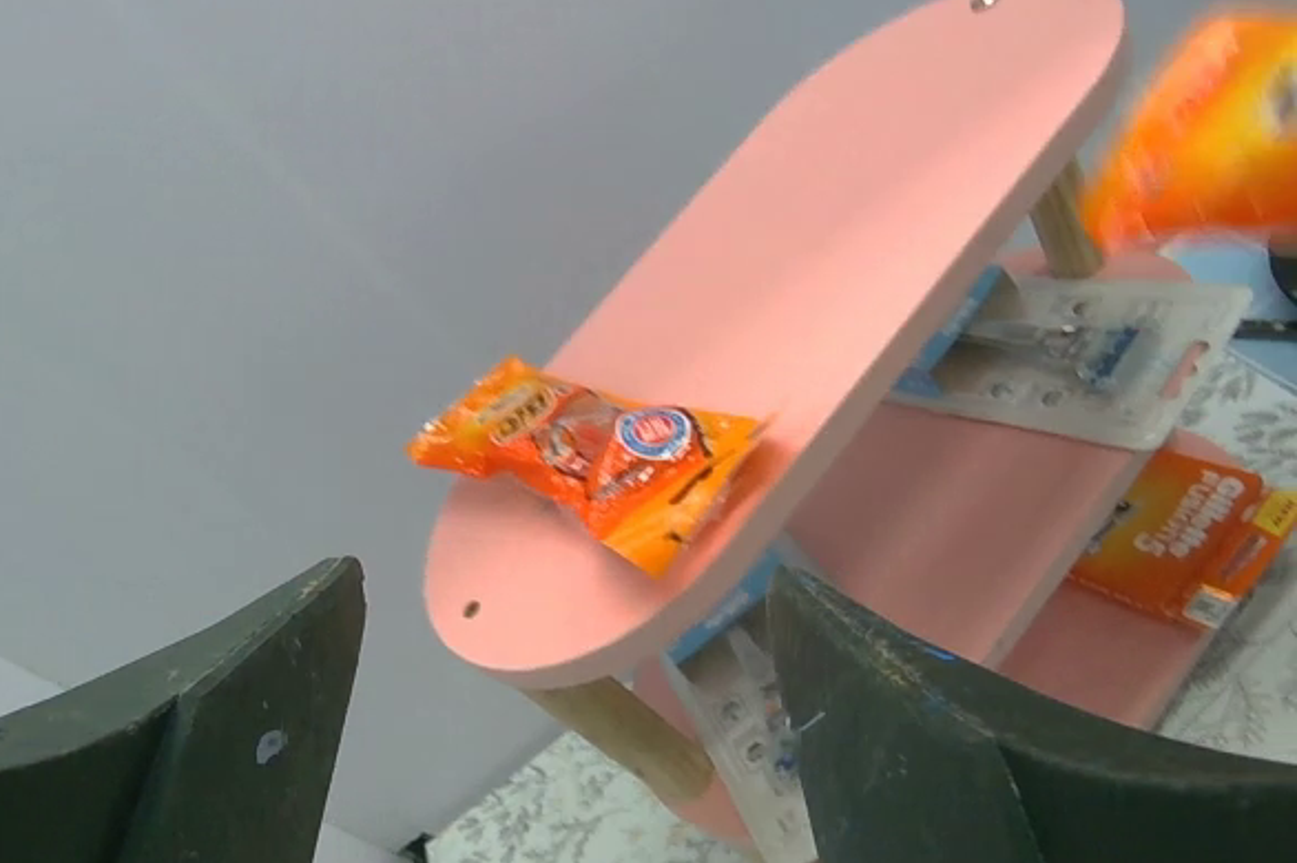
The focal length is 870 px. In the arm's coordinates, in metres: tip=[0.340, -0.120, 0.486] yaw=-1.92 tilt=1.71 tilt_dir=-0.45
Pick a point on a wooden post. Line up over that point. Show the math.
Wooden post: pixel (616, 722)
Spot straight below the gripper: (820, 831)
Gap right in the image ≈ -0.111 m
Gap up in the image ≈ 0.121 m
Image right, in the arm's axes = (cos(yaw), sin(yaw)) = (cos(-1.92), sin(-1.92)) = (-0.342, -0.940)
Image up, in the arm's axes = (-sin(yaw), cos(yaw)) = (0.940, -0.342)
Move = gap right * image right + gap up * image up = -0.111 * (-0.342, -0.940) + 0.121 * (0.940, -0.342) = (0.152, 0.063) m
Target = tip + move = (0.340, -0.120) + (0.152, 0.063) = (0.492, -0.057) m
Length of the move = sqrt(0.152^2 + 0.063^2) = 0.165 m
Lined up before moving (within 0.02 m)? 0.165 >= 0.02, so no
